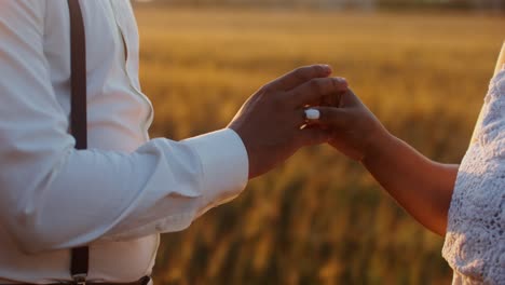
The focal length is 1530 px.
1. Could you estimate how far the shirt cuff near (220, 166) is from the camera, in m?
1.966 m.
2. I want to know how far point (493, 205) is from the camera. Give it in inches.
84.4 in.
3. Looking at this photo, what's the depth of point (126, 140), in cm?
201.0 cm.
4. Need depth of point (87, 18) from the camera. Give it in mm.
1938 mm.
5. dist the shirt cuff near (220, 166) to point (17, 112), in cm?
28.1 cm.
